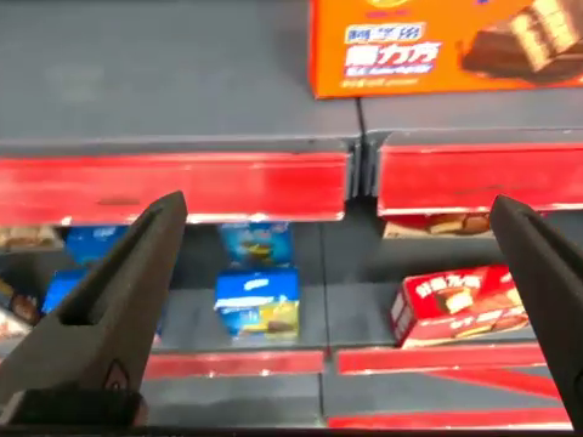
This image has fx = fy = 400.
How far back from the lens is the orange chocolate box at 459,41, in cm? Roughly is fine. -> about 20 cm
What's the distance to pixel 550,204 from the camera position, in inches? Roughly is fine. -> about 9 in
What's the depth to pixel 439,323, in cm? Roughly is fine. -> about 46 cm
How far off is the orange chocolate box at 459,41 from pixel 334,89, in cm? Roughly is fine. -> about 7 cm
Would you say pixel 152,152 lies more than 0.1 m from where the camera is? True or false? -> true
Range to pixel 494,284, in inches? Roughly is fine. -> about 18 in
